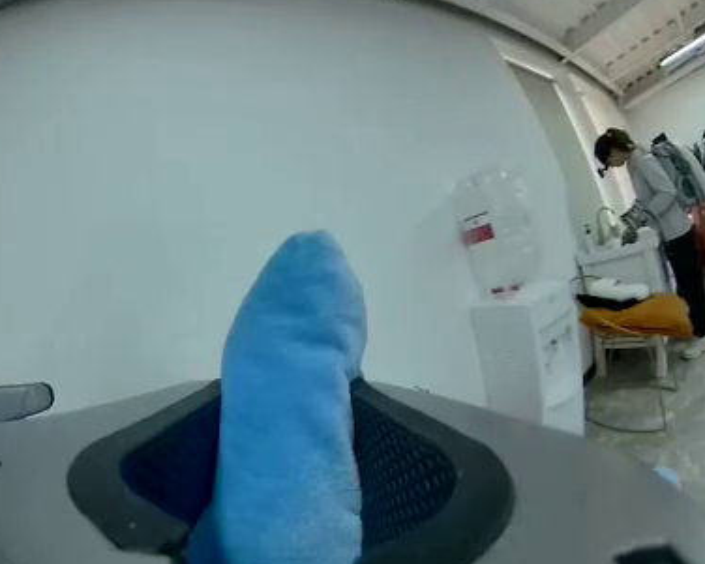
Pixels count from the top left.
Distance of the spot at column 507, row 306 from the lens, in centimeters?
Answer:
about 100.0 cm
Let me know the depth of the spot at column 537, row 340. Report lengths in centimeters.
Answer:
about 92.8 cm
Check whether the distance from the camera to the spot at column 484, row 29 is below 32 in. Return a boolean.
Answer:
false
